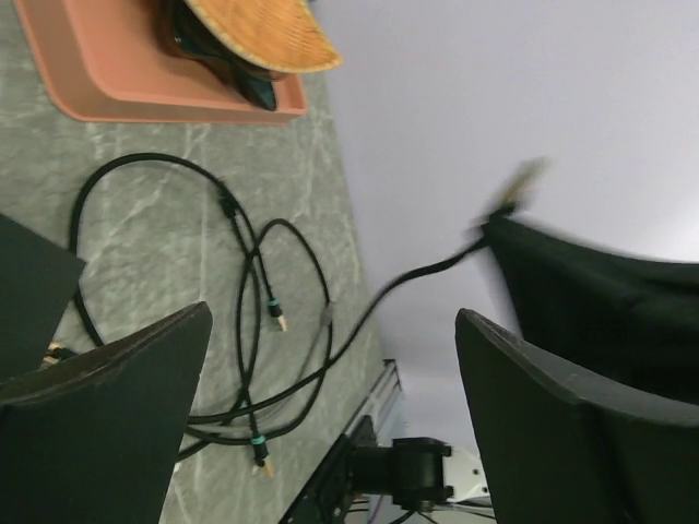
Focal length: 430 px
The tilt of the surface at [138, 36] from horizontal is 1 deg.
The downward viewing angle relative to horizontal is 22 deg.
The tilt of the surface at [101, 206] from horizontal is 0 deg.
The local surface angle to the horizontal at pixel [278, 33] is 31 deg.
